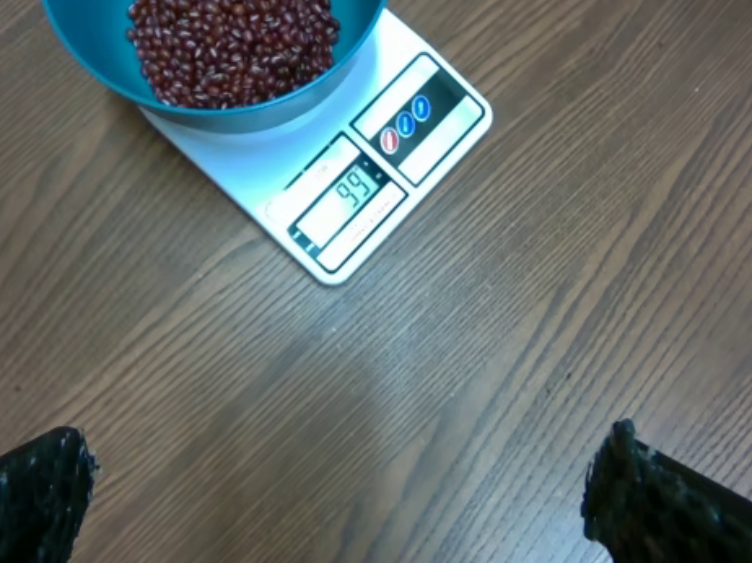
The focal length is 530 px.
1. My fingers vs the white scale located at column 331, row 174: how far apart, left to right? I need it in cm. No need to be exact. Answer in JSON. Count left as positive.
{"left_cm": 1}
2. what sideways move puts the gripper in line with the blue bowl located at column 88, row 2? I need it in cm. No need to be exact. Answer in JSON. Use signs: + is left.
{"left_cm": 13}
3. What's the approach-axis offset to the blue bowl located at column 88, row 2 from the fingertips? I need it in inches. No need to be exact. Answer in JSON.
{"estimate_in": 9}
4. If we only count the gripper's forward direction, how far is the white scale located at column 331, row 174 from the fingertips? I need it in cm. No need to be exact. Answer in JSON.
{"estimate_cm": 24}
